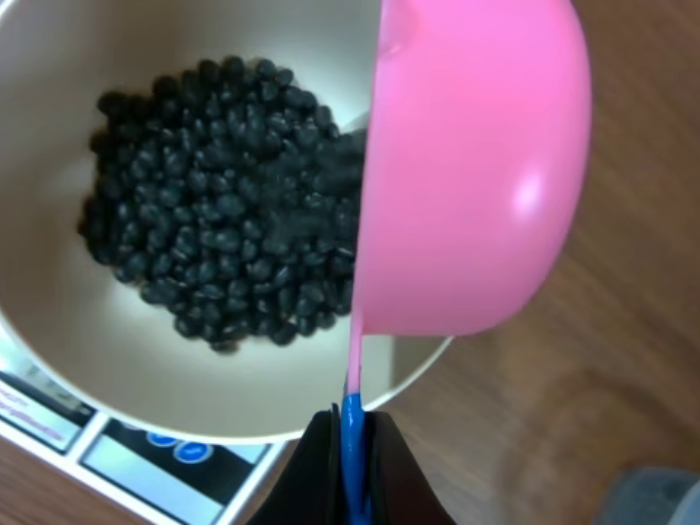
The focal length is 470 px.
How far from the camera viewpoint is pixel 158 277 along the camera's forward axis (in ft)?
0.612

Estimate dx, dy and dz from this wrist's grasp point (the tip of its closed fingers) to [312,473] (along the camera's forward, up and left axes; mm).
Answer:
(-27, 4, 6)

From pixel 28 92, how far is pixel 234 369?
4.65 inches

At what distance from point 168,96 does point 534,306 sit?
0.745 ft

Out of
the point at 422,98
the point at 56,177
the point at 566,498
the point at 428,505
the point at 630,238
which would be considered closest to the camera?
the point at 428,505

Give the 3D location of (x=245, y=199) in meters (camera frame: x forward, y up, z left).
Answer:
(0.191, 0.026, 0.042)

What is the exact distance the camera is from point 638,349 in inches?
11.79

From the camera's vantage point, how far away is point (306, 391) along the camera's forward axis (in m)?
0.171

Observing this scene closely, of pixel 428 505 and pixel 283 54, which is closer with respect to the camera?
pixel 428 505

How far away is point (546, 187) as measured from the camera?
0.086 m

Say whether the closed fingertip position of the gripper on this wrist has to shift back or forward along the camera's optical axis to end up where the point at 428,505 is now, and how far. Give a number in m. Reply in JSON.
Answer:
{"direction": "back", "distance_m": 0.035}

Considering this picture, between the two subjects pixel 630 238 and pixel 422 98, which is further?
pixel 630 238

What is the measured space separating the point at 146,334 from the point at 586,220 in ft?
0.854

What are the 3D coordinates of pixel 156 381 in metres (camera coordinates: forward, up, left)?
(0.162, -0.041, 0.066)

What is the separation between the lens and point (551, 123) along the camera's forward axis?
8.5cm

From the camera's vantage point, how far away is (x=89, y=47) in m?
0.161

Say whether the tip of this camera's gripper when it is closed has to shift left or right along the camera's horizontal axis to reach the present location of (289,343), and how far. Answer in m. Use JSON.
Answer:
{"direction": "left", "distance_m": 0.027}

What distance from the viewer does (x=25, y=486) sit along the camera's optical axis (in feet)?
0.715

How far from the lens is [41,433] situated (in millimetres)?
205

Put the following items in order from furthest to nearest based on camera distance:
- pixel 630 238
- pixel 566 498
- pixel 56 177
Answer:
pixel 630 238, pixel 566 498, pixel 56 177

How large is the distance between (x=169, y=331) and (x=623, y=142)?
0.972ft

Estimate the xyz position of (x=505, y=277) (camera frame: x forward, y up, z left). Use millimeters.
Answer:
(92, -3, -30)

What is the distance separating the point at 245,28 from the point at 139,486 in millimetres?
204

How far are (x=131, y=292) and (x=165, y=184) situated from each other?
0.045 meters

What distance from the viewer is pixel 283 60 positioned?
0.200 meters

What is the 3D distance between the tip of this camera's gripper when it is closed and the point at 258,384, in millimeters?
93

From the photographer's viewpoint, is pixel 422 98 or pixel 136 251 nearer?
pixel 422 98
